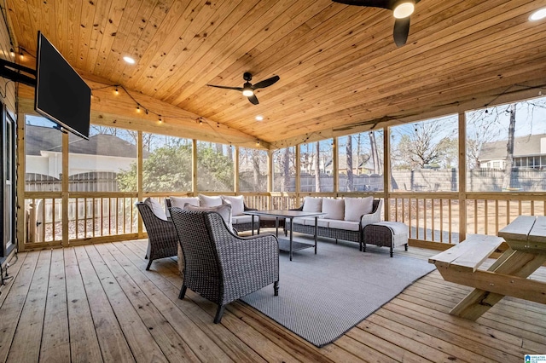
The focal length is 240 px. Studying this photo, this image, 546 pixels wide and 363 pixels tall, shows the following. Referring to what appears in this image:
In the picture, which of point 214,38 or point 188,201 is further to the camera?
point 188,201

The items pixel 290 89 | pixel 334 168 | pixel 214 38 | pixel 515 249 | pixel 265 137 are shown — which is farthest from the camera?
pixel 265 137

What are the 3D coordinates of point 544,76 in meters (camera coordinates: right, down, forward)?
(3.71, -1.44, 3.32)

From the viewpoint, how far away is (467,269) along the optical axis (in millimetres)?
1841

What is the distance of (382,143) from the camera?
5066 millimetres

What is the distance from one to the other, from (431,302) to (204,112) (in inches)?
221

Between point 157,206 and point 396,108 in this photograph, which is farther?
point 396,108

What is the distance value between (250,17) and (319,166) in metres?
4.06

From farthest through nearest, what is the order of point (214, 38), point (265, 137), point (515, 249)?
point (265, 137) > point (214, 38) > point (515, 249)

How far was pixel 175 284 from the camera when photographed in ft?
8.92

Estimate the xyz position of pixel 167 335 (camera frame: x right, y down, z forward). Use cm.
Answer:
(-76, 111, 175)

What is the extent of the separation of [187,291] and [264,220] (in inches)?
121

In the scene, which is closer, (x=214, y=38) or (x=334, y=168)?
(x=214, y=38)

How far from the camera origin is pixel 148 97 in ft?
17.9

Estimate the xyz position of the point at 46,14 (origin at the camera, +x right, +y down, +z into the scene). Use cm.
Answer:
(-297, -220, 320)

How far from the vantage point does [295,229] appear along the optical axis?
525cm

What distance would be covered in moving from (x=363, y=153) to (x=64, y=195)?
6.06 meters

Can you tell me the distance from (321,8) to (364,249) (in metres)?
3.51

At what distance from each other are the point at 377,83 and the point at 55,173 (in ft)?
19.5

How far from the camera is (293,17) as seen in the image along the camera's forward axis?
2.82m

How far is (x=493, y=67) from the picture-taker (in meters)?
3.32

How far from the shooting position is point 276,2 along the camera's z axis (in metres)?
2.65

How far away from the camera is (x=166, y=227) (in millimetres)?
3318
